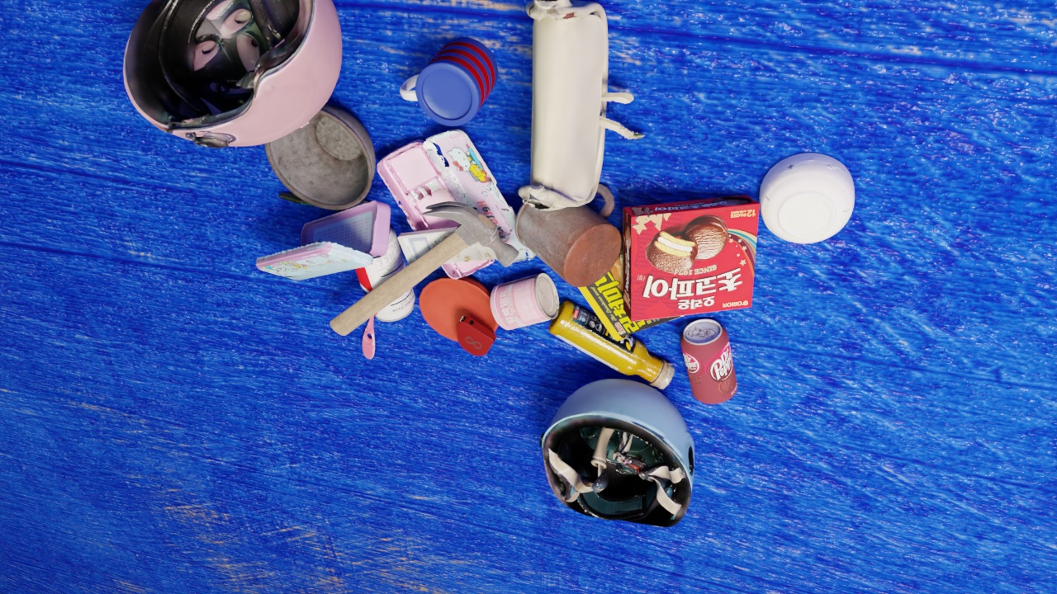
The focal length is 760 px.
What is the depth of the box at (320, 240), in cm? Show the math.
Edges: (256, 268), (390, 222)
True size ≈ 18.8 cm
Size in pixels = √((390 − 256)² + (268 − 222)²) = 142 px
Depth = focal length × true size / size in pixels = 760 × 18.8 / 142 = 100.6 cm
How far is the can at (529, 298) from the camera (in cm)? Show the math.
Edges: (491, 310), (557, 292)
True size ≈ 9.6 cm
Size in pixels = √((557 − 491)² + (310 − 292)²) = 68 px
Depth = focal length × true size / size in pixels = 760 × 9.6 / 68 = 107.3 cm
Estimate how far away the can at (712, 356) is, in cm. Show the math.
Edges: (699, 318), (719, 403)
True size ≈ 12.0 cm
Size in pixels = √((719 − 699)² + (403 − 318)²) = 87 px
Depth = focal length × true size / size in pixels = 760 × 12.0 / 87 = 104.8 cm
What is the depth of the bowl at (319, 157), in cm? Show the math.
Edges: (304, 125), (355, 205)
True size ≈ 12.2 cm
Size in pixels = √((355 − 304)² + (205 − 125)²) = 95 px
Depth = focal length × true size / size in pixels = 760 × 12.2 / 95 = 97.6 cm
